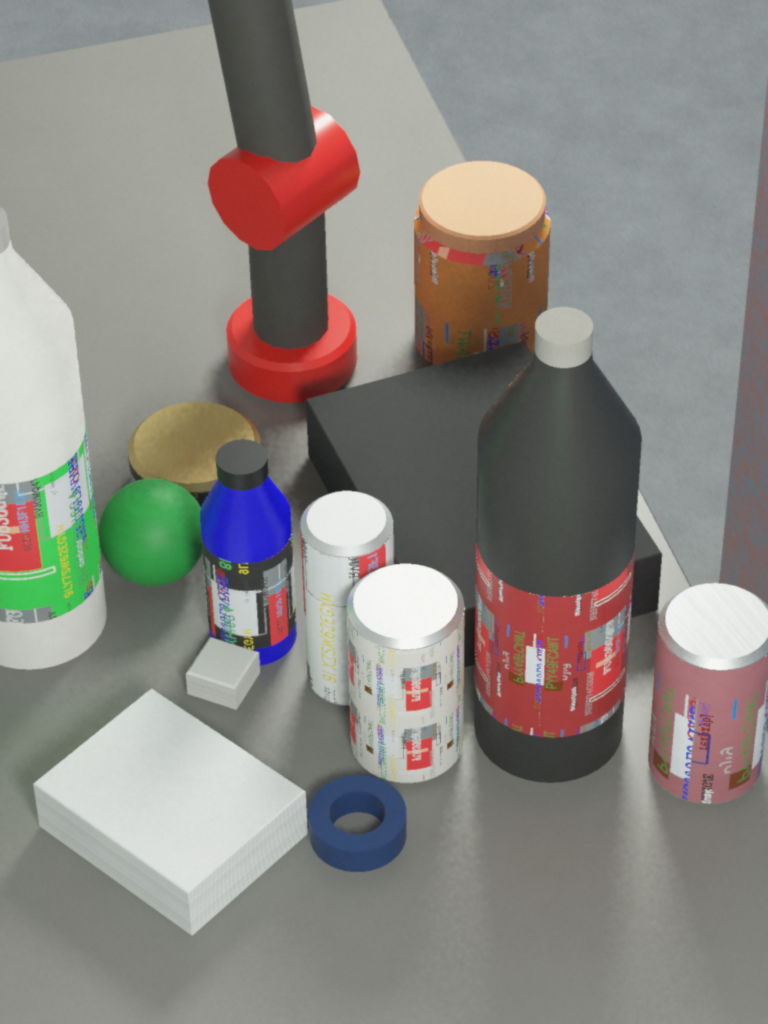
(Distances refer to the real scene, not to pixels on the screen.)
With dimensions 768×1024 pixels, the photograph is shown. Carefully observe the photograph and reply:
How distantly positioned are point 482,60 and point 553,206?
1.028 feet

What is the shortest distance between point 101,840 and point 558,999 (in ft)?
0.883

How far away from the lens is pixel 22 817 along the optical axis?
1661 millimetres

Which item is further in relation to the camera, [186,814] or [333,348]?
[333,348]

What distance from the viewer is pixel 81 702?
1.724 metres

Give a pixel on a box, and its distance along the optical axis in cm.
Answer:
(171, 810), 161.2 cm

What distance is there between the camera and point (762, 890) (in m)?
1.615

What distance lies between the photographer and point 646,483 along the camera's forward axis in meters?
3.121

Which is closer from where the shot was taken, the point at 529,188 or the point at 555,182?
the point at 529,188

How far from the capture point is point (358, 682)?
5.349ft

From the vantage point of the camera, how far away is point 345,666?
5.543ft

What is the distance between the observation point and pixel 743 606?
5.265ft

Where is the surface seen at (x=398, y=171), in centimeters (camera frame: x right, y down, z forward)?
(1.1, -24.8, 209.4)

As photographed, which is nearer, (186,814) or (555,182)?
(186,814)

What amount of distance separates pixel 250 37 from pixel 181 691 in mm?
398

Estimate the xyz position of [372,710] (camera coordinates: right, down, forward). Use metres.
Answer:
(-0.007, 0.113, 1.635)

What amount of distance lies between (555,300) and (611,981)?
6.050 feet

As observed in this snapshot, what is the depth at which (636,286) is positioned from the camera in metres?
3.361

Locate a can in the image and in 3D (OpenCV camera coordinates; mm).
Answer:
(406, 673), at (13, 90, 1604)
